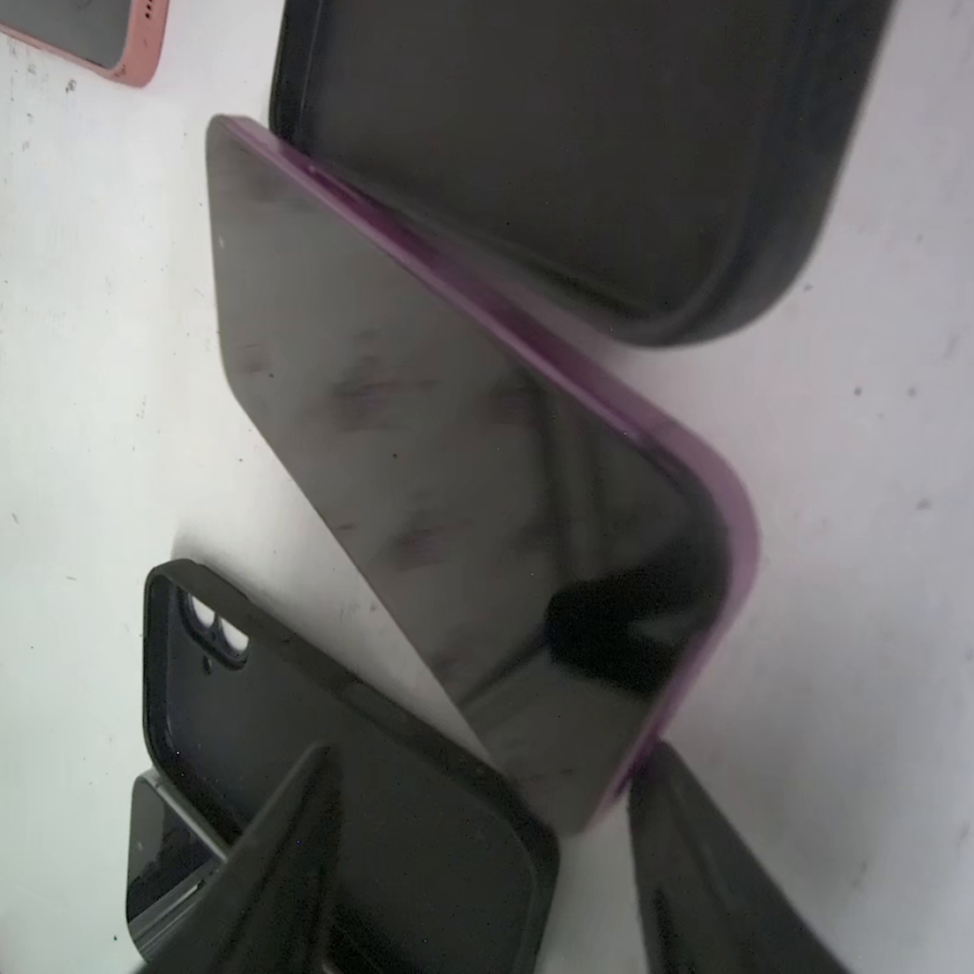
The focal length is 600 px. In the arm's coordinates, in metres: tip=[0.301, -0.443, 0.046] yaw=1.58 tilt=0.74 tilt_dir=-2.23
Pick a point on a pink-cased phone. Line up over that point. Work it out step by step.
Pink-cased phone: at (144, 37)
Where the gripper would land: (584, 693)
Offset right in the image ≈ -0.149 m
Offset up in the image ≈ 0.168 m
Image right, in the arm's axes = (cos(yaw), sin(yaw)) = (cos(1.58), sin(1.58)) = (-0.009, 1.000)
Image up, in the arm's axes = (-sin(yaw), cos(yaw)) = (-1.000, -0.009)
Move = offset right × image right + offset up × image up = -0.149 × (-0.009, 1.000) + 0.168 × (-1.000, -0.009) = (-0.167, -0.151) m
New position = tip + move = (0.301, -0.443) + (-0.167, -0.151) = (0.134, -0.594) m
Distance to move = √((-0.167)² + (-0.151)²) = 0.225 m
Lined up before moving (within 0.02 m)? 0.225 ≥ 0.02, so no
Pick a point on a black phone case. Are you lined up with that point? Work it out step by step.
Black phone case: at (450, 857)
Where the gripper would land: (584, 693)
Offset right in the image ≈ -0.032 m
Offset up in the image ≈ -0.043 m
Image right, in the arm's axes = (cos(yaw), sin(yaw)) = (cos(1.58), sin(1.58)) = (-0.009, 1.000)
Image up, in the arm's axes = (-sin(yaw), cos(yaw)) = (-1.000, -0.009)
Move = offset right × image right + offset up × image up = -0.032 × (-0.009, 1.000) + (-0.043) × (-1.000, -0.009) = (0.043, -0.032) m
New position = tip + move = (0.301, -0.443) + (0.043, -0.032) = (0.344, -0.475) m
Distance to move = √(0.043² + (-0.032)²) = 0.054 m
Lined up (within 0.02 m)? 0.054 ≥ 0.02, so no
